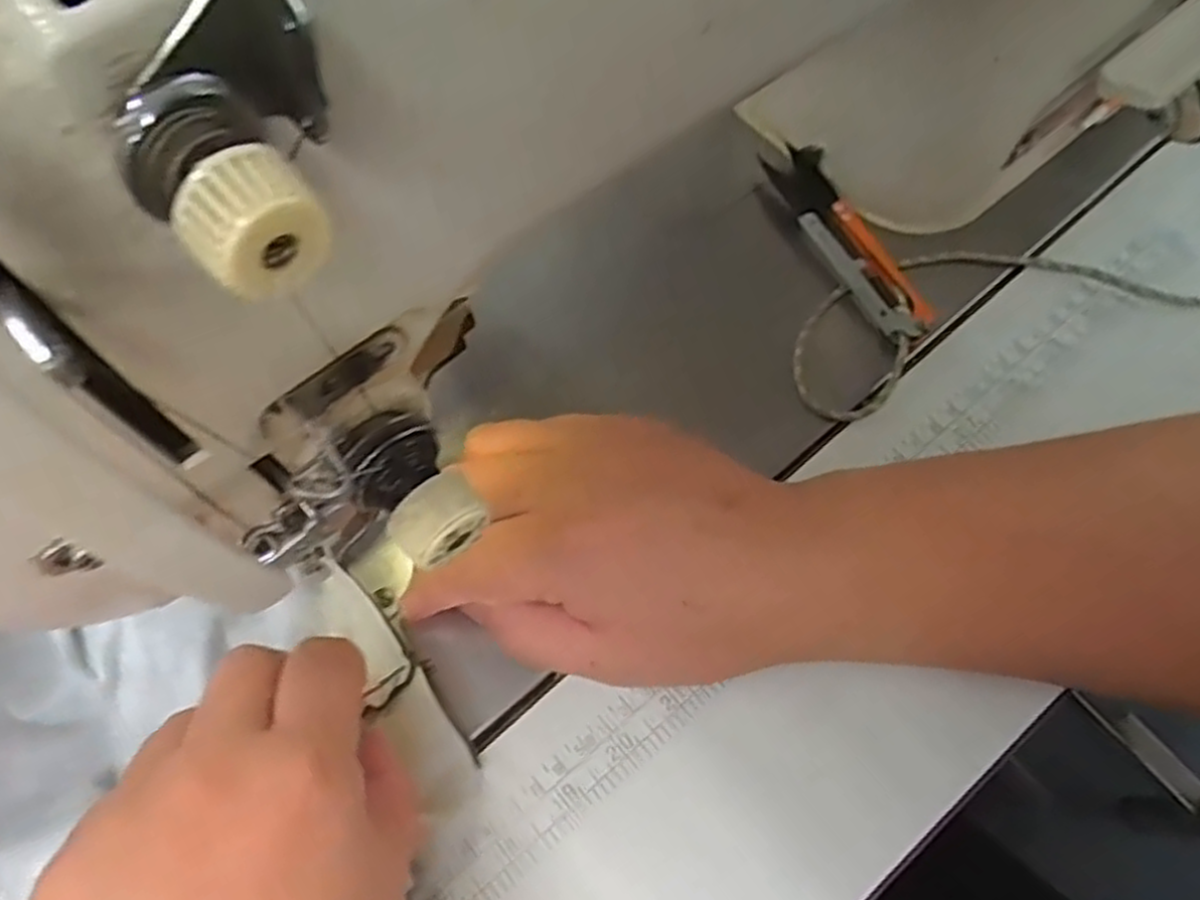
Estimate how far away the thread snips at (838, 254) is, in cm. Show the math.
Endpoints: (787, 147), (918, 339)
Actual size ≈ 9.4 cm
Apparent size = √((918 − 787)² + (339 − 147)²) = 232 px
Focal length ≈ 790 px
Depth = focal length × actual size ÷ apparent size = 790 × 9.4 ÷ 232 = 32.0 cm
